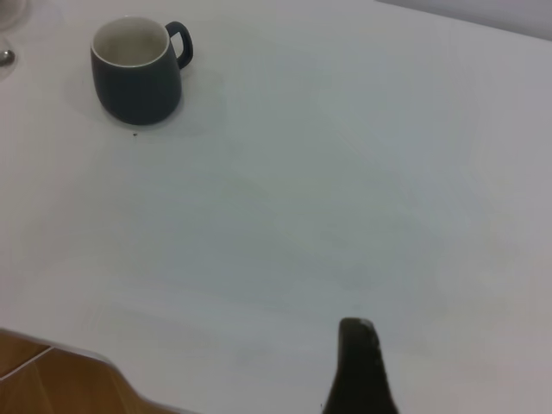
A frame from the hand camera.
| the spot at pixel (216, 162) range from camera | 58 centimeters |
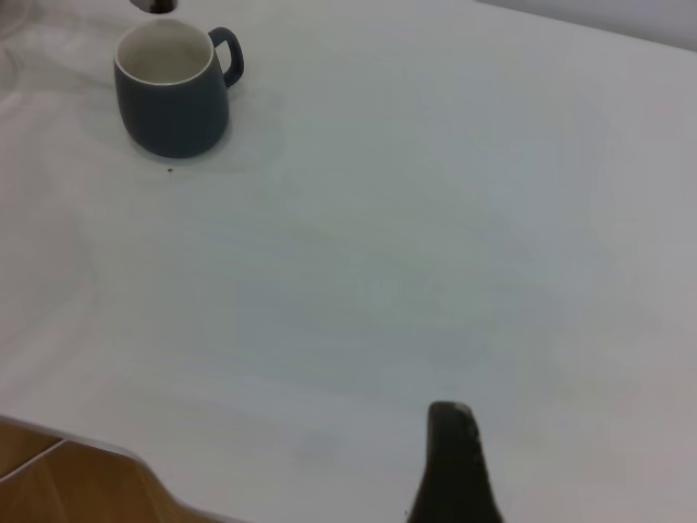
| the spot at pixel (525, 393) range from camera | 50 centimeters |
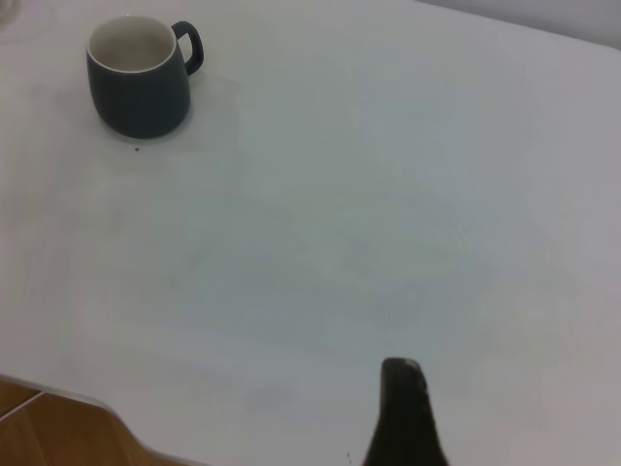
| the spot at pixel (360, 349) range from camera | 49 centimeters |
